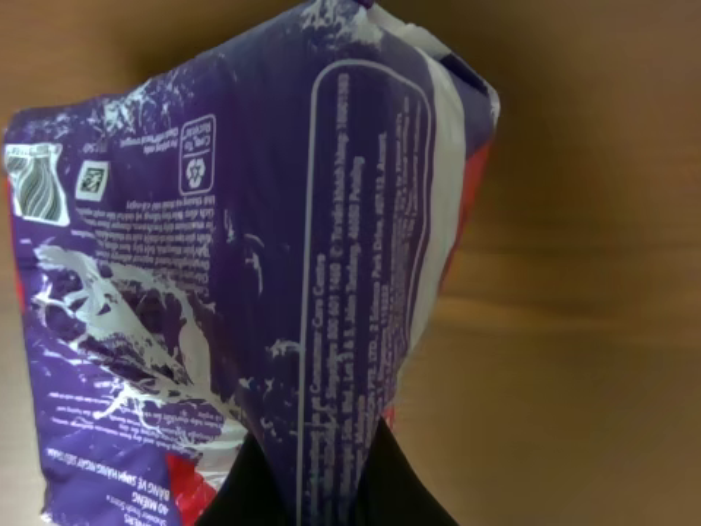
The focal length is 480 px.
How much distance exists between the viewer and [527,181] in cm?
27.7

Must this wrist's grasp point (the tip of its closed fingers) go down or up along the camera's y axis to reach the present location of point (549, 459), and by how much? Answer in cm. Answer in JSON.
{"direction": "down", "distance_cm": 8.3}

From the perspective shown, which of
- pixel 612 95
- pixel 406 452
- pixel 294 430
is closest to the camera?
pixel 294 430

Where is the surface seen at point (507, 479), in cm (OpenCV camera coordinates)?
(9.2, 12.8, 28.8)

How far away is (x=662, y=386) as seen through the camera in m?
0.316

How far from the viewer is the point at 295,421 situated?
60mm

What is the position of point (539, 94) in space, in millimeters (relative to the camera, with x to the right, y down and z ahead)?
(105, -95, 275)

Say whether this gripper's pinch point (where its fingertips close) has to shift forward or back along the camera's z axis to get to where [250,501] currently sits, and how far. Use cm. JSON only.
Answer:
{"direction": "back", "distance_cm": 3.8}

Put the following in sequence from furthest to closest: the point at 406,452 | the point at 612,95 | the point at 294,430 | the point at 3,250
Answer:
1. the point at 612,95
2. the point at 406,452
3. the point at 3,250
4. the point at 294,430

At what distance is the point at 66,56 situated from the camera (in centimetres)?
20.1

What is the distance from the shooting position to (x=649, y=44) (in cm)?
29.4

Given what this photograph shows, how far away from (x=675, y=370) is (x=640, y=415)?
37mm

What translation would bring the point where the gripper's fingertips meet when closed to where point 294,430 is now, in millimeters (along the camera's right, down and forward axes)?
(2, -13, -34)

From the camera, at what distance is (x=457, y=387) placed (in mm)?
273

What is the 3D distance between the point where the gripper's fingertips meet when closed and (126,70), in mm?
192

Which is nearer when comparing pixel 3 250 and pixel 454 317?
pixel 3 250

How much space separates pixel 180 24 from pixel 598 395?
12.30 inches

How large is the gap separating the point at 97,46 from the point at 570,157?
25.7 cm

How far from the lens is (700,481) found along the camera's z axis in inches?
13.04

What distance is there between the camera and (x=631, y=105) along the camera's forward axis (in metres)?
0.294

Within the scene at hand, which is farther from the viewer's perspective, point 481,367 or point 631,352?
point 631,352

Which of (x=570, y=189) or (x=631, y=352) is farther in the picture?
(x=631, y=352)

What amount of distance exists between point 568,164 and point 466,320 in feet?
0.357

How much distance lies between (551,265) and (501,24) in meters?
0.138

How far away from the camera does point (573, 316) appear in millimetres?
293

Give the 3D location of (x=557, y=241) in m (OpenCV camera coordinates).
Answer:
(0.119, -0.012, 0.286)
